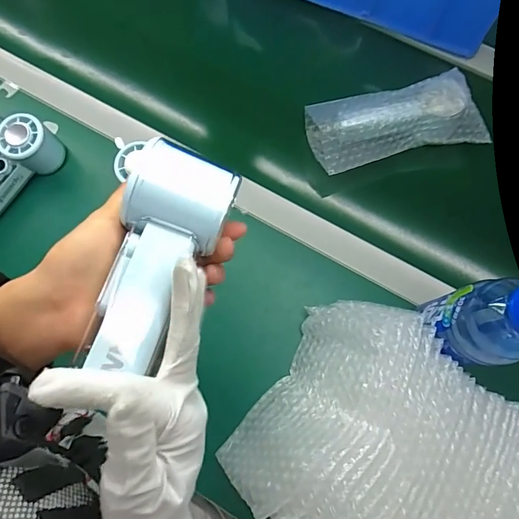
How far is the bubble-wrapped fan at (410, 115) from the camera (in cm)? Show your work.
Endpoints: (306, 139), (476, 104)
Actual span ≈ 21.7 cm
Span in the image = sqrt((476 - 306)^2 + (139 - 104)^2) = 174 px
Focal length ≈ 410 px
Depth = focal length * actual span / span in the image = 410 * 21.7 / 174 = 51.1 cm
